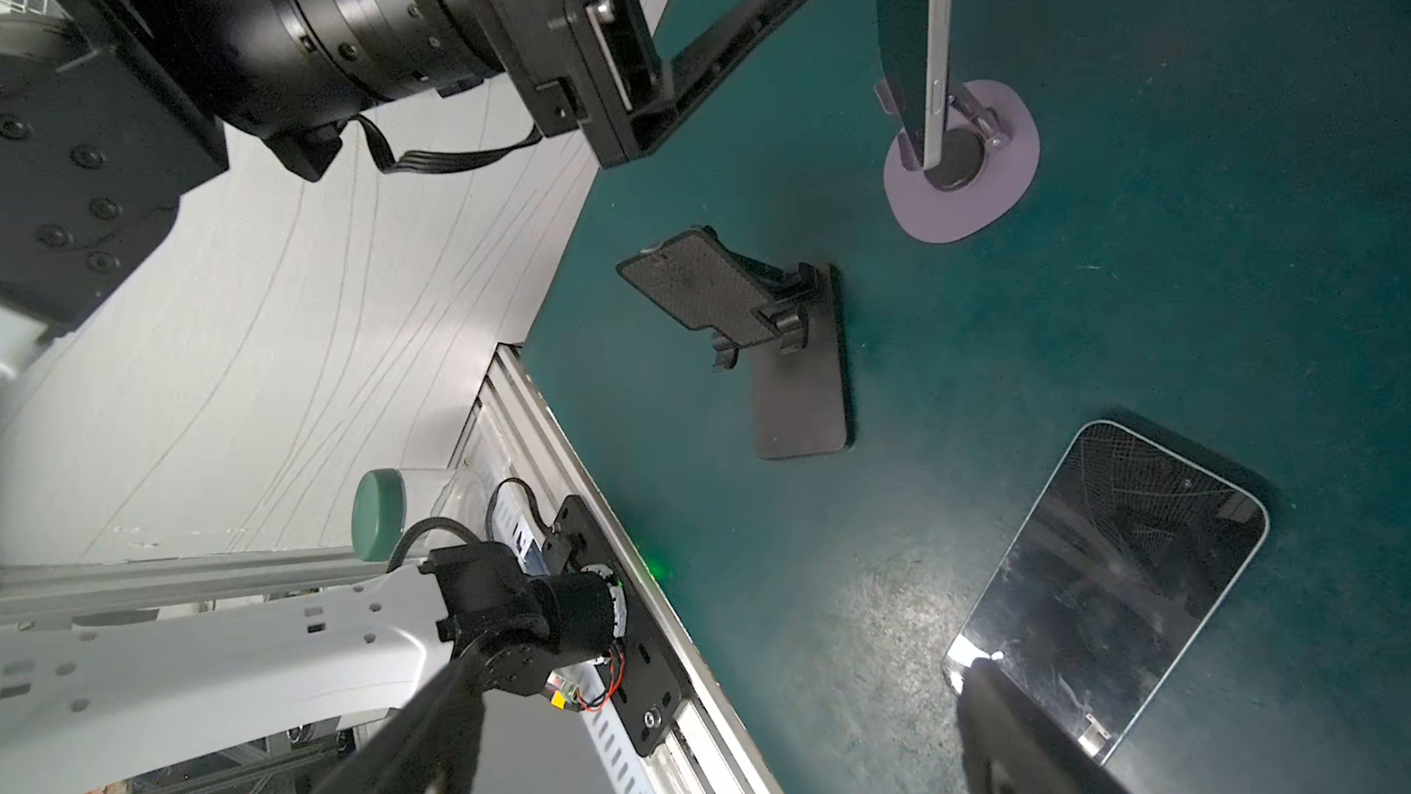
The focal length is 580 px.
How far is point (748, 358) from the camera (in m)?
0.414
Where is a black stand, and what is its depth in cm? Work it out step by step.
Position in the image: (767, 309)
Endpoints: (714, 369), (833, 277)
Apparent span = √((833 − 714)² + (369 − 277)²) = 150 px
Actual span ≈ 9.3 cm
Distance from the camera = focal length × actual span ÷ apparent span = 580 × 9.3 ÷ 150 = 36.0 cm
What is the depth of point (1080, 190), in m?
0.285
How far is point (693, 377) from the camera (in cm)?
45.0
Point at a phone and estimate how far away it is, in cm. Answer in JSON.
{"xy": [1140, 536], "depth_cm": 24.5}
